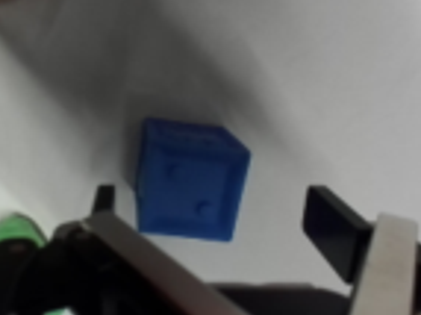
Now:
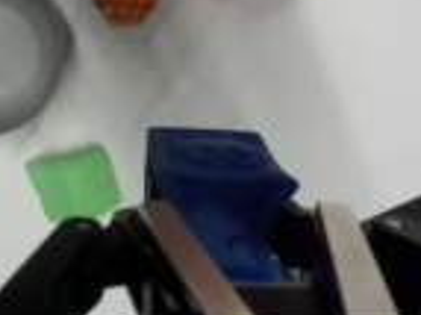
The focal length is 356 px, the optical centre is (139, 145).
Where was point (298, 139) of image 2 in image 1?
[358, 136]
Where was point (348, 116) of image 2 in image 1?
out of view
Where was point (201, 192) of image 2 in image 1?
moved
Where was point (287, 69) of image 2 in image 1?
[319, 16]
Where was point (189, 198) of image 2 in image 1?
moved
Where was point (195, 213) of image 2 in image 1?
moved
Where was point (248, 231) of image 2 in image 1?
moved
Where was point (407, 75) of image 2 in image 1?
out of view
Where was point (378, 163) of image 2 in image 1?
out of view
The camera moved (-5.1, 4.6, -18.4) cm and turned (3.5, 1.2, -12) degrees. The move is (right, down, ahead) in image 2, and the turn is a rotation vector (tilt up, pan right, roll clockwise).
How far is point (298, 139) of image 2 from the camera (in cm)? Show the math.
In image 1: (358, 136)
Lens distortion: small
Without the rotation = (358, 136) rotated by (-3.5, -1.2, 12) degrees = (344, 202)
Shift in y = 202 - 139 = 63 px
Pixels from centre = 202 - 145 = 57 px
Depth = (focal length * move down - pixels from centre * move ahead) / shift = (356 * 4.6 - 57 * (-18.4)) / 63 = (1637.6 - (-1048.8)) / 63 = 2686.4 / 63 = 42.6 cm
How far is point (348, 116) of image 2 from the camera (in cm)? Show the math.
In image 1: out of view, so can't triangulate
Depth by eye ~ 41.8 cm
